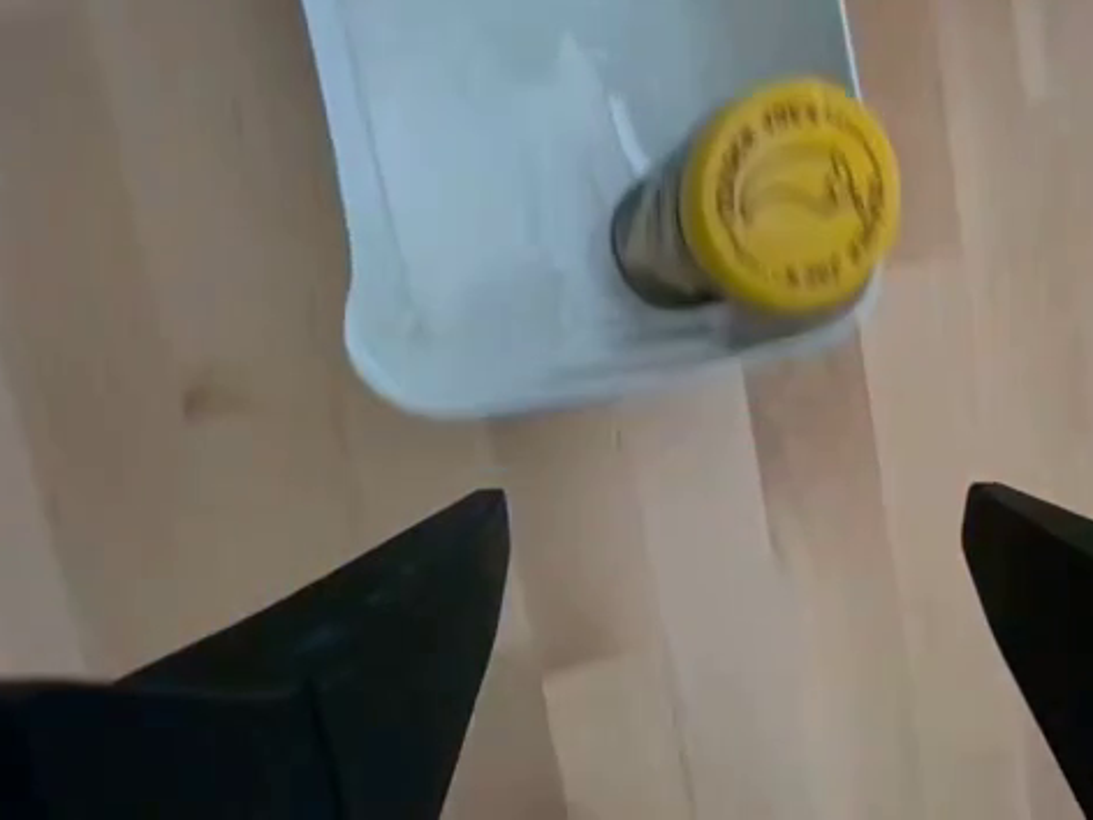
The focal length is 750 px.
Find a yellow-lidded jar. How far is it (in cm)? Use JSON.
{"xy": [756, 225], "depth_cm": 15.7}
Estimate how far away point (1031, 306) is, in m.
0.297
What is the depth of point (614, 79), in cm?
25.8
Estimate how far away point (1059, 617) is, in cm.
8.5
